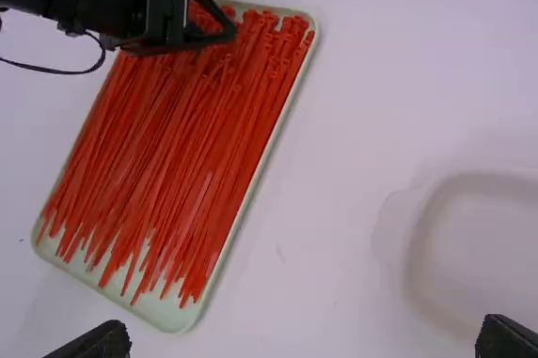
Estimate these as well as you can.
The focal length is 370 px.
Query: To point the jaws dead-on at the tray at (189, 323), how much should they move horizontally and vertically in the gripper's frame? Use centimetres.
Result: Left 11.5 centimetres, then down 19.7 centimetres
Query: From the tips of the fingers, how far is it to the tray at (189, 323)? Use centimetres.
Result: About 30.9 centimetres
